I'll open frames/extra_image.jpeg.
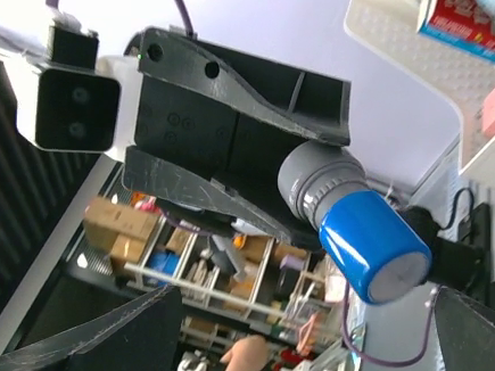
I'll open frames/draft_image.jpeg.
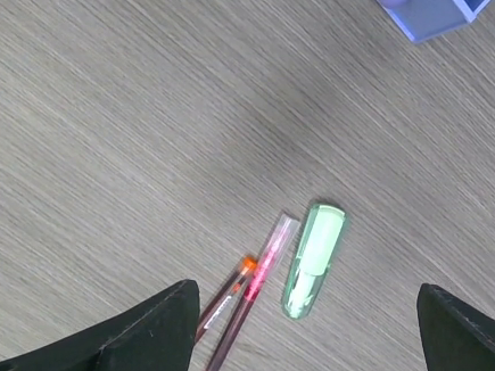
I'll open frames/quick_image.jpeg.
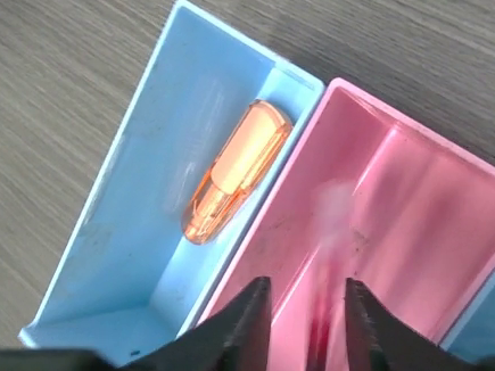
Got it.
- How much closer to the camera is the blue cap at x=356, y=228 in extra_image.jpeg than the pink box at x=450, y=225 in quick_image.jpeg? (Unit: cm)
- 5.6 cm
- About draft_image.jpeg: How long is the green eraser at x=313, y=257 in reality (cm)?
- about 8.5 cm
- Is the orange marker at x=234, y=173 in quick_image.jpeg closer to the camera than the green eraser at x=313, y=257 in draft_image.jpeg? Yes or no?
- yes
